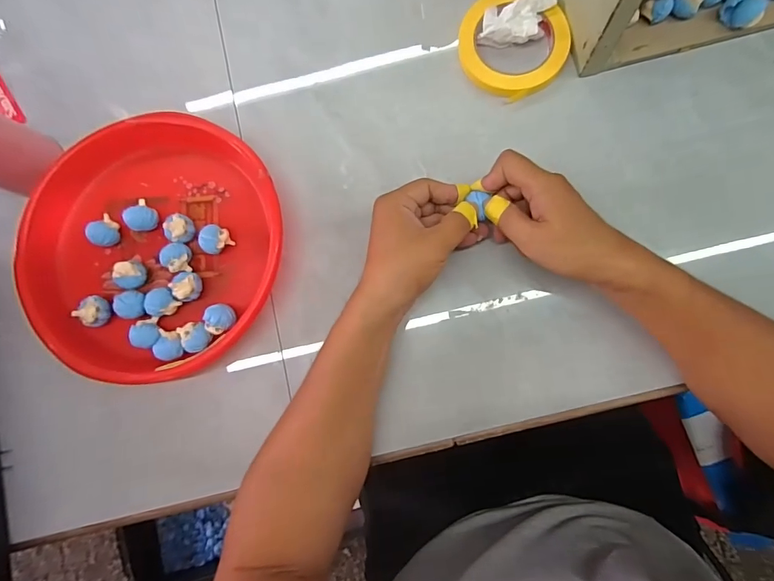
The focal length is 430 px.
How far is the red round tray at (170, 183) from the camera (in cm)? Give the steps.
Endpoints: (148, 112), (146, 383)
True size: about 26.7 cm
Size in pixels = sqrt((148 - 146)^2 + (383 - 112)^2) = 271 px
Depth = focal length * true size / size in pixels = 430 * 26.7 / 271 = 42.4 cm
